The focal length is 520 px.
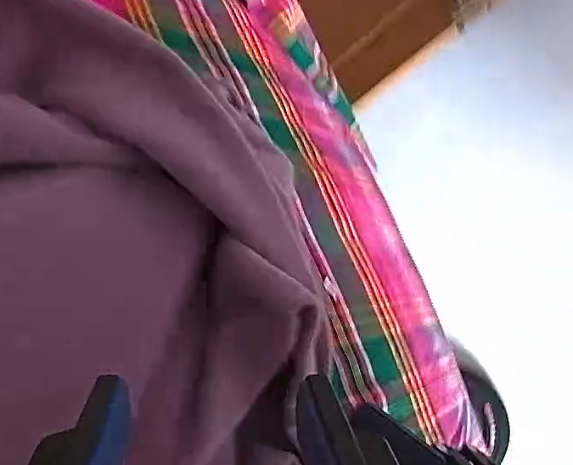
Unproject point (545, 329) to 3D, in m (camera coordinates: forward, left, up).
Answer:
(1.301, -0.725, -0.257)

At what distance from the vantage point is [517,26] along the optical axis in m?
1.314

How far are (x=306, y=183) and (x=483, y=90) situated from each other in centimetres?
123.1

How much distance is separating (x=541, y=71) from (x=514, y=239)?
475 millimetres

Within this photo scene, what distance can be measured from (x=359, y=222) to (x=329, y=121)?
11.6cm

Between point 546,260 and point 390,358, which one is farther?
point 546,260

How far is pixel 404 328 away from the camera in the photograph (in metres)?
0.359

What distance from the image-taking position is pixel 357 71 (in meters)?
1.339

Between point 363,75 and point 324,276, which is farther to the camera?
point 363,75

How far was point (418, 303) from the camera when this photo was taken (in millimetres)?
397

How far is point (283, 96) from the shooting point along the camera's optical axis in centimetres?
42.0

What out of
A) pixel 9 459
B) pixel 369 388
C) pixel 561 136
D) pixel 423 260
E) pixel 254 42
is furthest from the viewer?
pixel 423 260

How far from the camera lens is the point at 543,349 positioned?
1.303 m

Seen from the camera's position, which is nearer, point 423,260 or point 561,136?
point 561,136

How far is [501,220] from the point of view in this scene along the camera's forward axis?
138.1 cm

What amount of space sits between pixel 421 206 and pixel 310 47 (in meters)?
1.082

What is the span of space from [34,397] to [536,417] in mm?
1494

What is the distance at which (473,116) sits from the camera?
1.419 meters

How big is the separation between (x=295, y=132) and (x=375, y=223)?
96mm

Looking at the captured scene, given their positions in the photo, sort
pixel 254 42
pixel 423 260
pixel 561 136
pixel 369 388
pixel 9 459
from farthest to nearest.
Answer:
1. pixel 423 260
2. pixel 561 136
3. pixel 254 42
4. pixel 369 388
5. pixel 9 459

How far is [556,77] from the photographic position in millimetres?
1262

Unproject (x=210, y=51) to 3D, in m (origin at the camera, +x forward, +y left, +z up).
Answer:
(0.372, 0.055, 0.137)

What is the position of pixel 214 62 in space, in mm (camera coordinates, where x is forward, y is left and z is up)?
(367, 51, 125)
